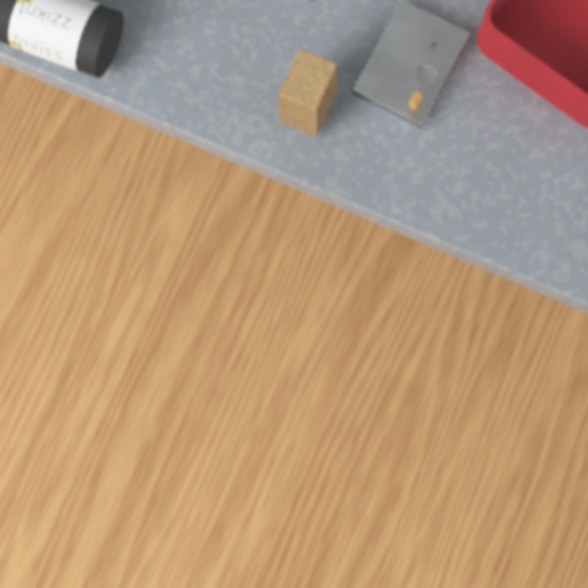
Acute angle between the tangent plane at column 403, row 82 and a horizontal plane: 0 deg
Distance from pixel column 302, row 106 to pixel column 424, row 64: 11.2 centimeters
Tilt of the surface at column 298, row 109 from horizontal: 89 deg
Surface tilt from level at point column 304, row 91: 1 deg
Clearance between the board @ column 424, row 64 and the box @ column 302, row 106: 1.1 centimeters
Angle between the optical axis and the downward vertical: 8 deg
